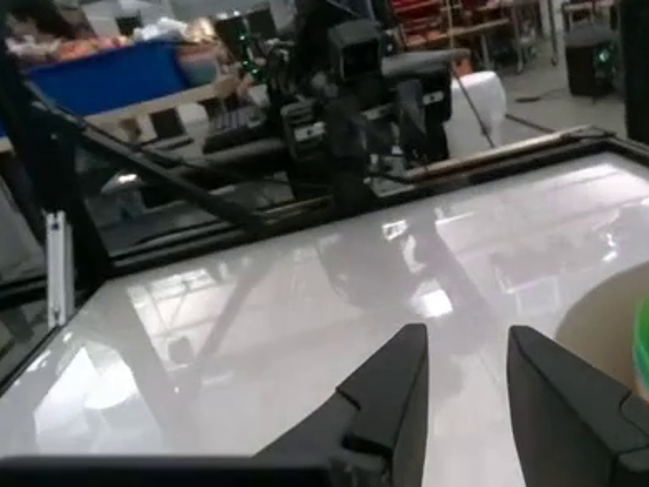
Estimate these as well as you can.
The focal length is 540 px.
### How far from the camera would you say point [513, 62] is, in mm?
Approx. 4898 mm

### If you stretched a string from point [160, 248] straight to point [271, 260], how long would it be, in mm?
Approx. 220 mm

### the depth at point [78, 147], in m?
Approx. 0.774 m

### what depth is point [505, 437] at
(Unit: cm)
Approx. 33.8 cm

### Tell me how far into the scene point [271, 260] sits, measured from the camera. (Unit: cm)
Approx. 74.6 cm

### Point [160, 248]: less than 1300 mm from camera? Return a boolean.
True

